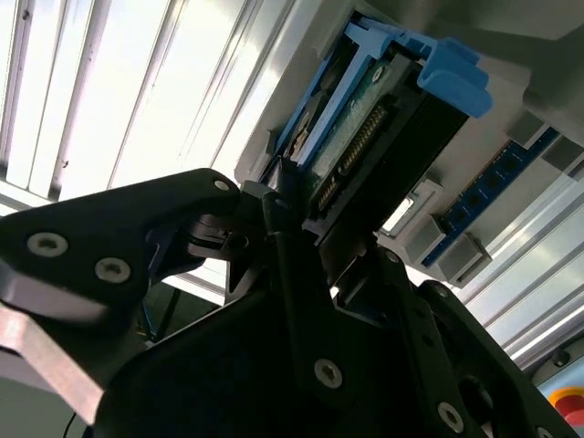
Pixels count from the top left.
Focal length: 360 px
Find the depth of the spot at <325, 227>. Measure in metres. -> 0.114 m.
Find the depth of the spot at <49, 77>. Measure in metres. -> 0.240 m.
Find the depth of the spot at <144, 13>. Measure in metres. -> 0.218 m.
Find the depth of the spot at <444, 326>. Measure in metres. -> 0.107 m.
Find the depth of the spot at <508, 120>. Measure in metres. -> 0.238 m.
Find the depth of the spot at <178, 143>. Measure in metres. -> 0.263 m.
